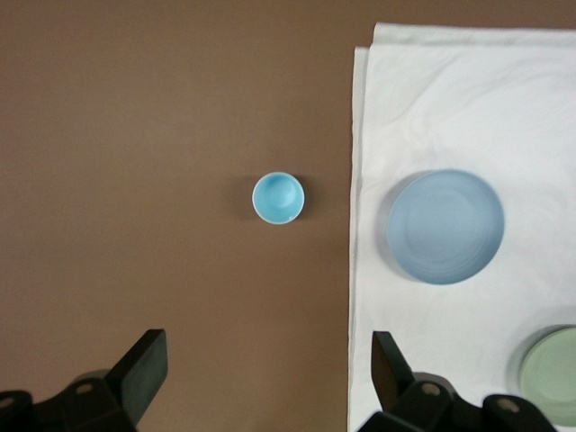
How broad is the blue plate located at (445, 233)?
Probably around 19.8 centimeters.
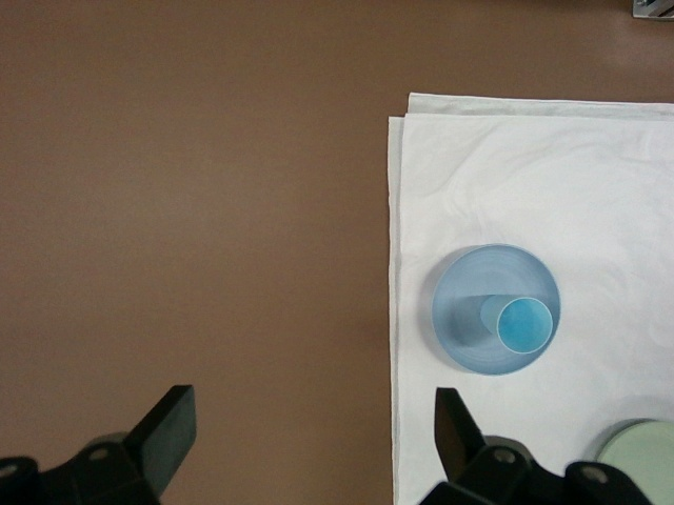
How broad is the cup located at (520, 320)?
Probably around 9.5 centimeters.
